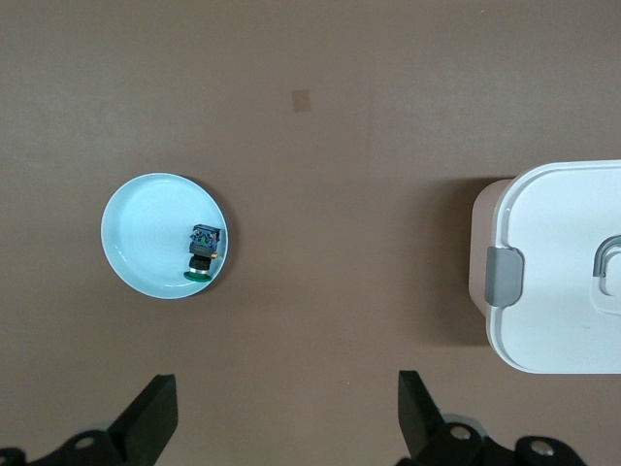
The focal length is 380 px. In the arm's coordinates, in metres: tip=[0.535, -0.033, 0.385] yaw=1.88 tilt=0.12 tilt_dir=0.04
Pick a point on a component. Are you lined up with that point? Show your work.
Component: pixel (202, 250)
Spot straight below the gripper: (314, 226)
Error right in the picture ≈ -0.157 m
Error up in the picture ≈ -0.027 m
Picture right, in the arm's axes = (cos(yaw), sin(yaw)) = (cos(1.88), sin(1.88)) = (-0.304, 0.953)
Picture up, in the arm's axes = (-sin(yaw), cos(yaw)) = (-0.953, -0.304)
Move = error right × picture right + error up × picture up = -0.157 × (-0.304, 0.953) + (-0.027) × (-0.953, -0.304) = (0.073, -0.141) m
Target = tip + move = (0.535, -0.033) + (0.073, -0.141) = (0.608, -0.174) m
Distance to move = √(0.073² + (-0.141)²) = 0.159 m
Lined up (within 0.02 m)? 0.159 ≥ 0.02, so no
